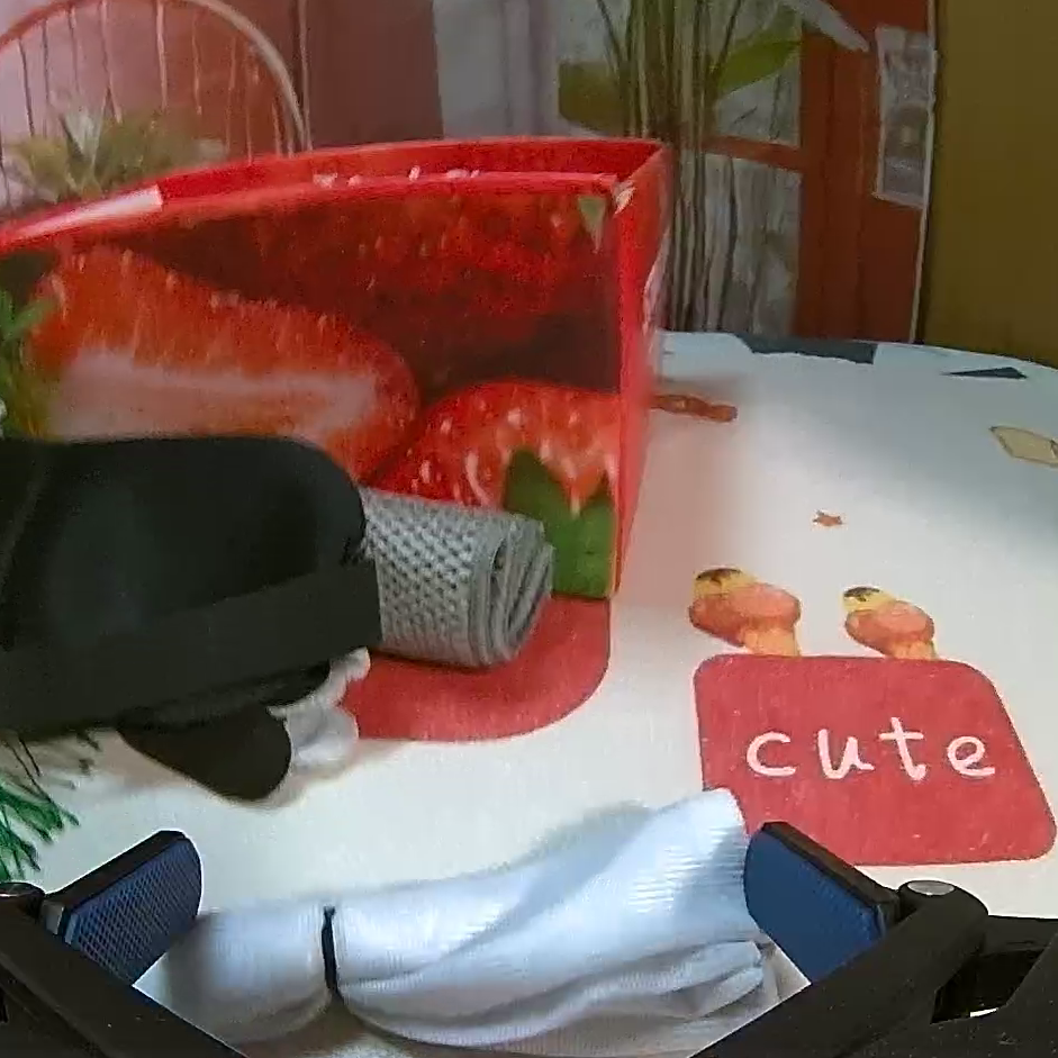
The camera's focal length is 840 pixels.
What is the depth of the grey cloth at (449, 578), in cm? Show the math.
Physical span ≈ 4.3 cm
Edge pixels: (436, 661), (462, 507)
Span in the image = √((462 - 436)² + (661 - 507)²) = 156 px
Distance from the camera = focal length · physical span / span in the image = 840 · 4.3 / 156 = 23.2 cm
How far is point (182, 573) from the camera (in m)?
0.224
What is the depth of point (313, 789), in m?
0.207
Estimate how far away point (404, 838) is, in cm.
19.3
